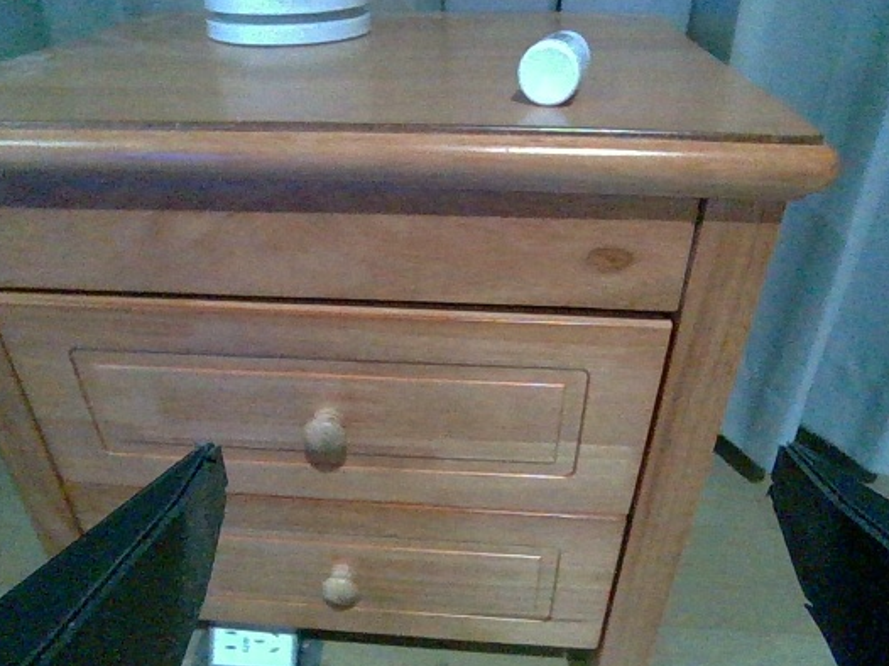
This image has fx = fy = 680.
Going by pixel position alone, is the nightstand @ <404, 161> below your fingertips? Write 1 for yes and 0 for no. 0.
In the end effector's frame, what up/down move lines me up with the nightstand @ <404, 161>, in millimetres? 20 mm down.
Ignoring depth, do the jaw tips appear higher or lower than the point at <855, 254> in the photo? Lower.
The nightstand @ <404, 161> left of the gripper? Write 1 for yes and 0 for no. 1
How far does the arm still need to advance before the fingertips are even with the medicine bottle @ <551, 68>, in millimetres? ~267 mm.
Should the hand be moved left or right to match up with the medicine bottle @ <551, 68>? Right.
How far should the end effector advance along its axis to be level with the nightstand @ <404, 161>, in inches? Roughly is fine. ~9 in.
